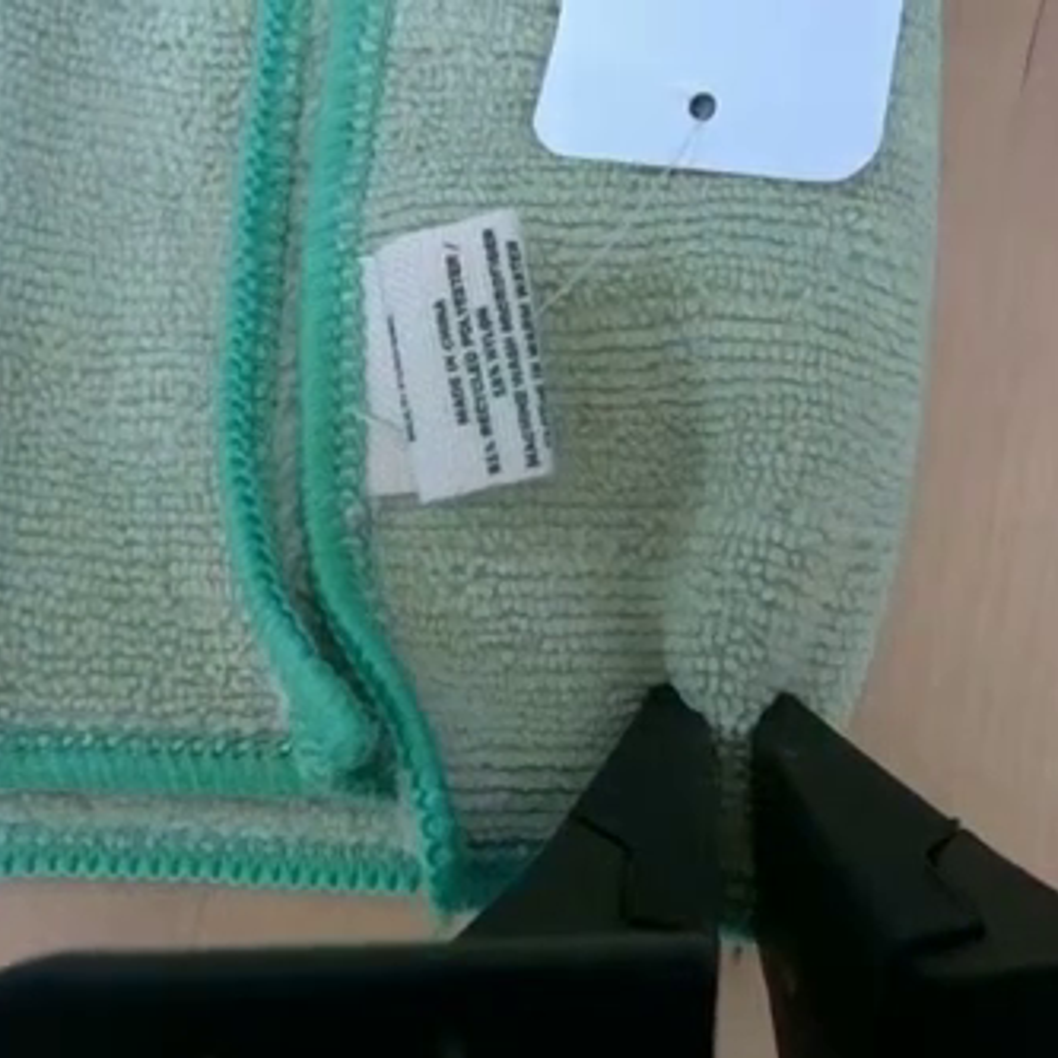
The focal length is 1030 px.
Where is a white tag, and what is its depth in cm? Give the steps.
Pixel: (786, 58)
Edge pixels: (541, 90), (888, 90)
Size in the image = 888 − 541 = 347 px
Physical size ≈ 3.7 cm
Distance = focal length × physical size / size in the image = 1030 × 3.7 / 347 = 11.0 cm
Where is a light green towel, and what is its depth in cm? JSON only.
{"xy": [36, 630], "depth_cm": 10.8}
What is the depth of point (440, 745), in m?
0.105
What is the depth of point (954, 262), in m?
0.113
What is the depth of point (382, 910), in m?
0.107
